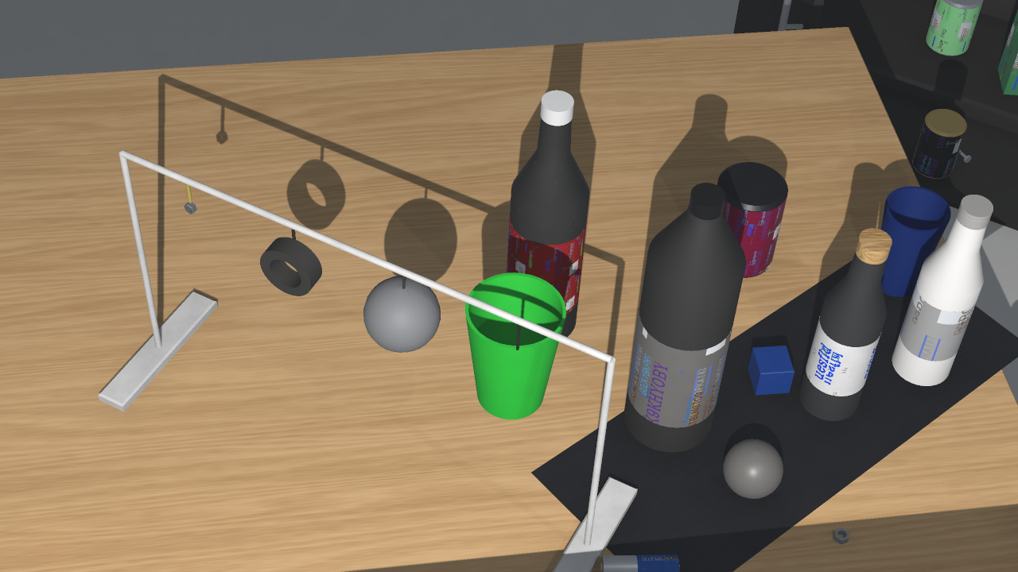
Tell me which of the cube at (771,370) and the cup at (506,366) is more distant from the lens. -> The cube.
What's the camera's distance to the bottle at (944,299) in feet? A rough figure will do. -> Roughly 5 ft.
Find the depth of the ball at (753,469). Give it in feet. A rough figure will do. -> Roughly 5 ft.
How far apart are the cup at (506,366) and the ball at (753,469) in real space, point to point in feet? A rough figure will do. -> Roughly 1 ft.
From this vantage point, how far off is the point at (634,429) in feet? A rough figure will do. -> Roughly 5 ft.
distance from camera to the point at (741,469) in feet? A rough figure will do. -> Roughly 5 ft.
